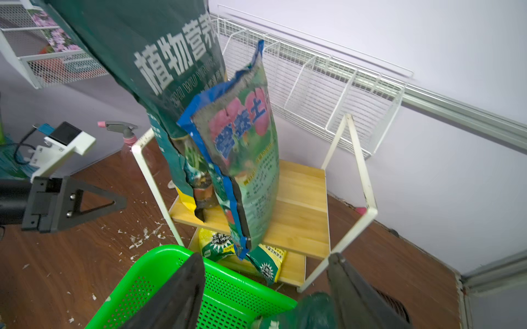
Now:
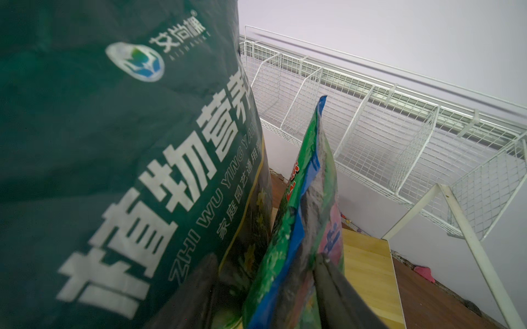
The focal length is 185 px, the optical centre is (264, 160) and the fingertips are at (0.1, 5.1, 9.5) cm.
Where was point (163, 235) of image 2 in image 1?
[169, 78]
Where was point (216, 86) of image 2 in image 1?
[192, 15]
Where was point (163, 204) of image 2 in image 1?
[166, 62]
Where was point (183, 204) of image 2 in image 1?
[176, 70]
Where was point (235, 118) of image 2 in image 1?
[204, 41]
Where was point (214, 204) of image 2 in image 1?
[192, 83]
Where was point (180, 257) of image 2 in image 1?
[176, 96]
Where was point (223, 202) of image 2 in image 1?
[198, 86]
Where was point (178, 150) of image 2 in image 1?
[173, 38]
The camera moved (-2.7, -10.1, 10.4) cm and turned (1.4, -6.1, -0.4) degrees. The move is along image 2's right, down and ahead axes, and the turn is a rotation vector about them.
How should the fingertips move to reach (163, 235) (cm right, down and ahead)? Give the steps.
Same point in image 1: (169, 78)
Lens distortion: small, but non-square pixels can throw off triangulation
Depth by eye ≈ 8.0 cm
Right of the camera ≈ -4.4 cm
Down from the camera ≈ 3.0 cm
Offset = (right, down, depth) − fingertips = (-4.4, 3.0, 8.0) − (0.1, 5.1, 9.5) = (-4.5, -2.1, -1.5) cm
Between the fingers? no
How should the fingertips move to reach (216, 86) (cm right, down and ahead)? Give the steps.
Same point in image 1: (192, 15)
Lens distortion: small, but non-square pixels can throw off triangulation
Depth by eye ≈ 11.1 cm
Right of the camera ≈ -2.9 cm
Down from the camera ≈ -4.1 cm
Offset = (right, down, depth) − fingertips = (-2.9, -4.1, 11.1) − (0.1, 5.1, 9.5) = (-3.0, -9.2, 1.6) cm
Between the fingers? no
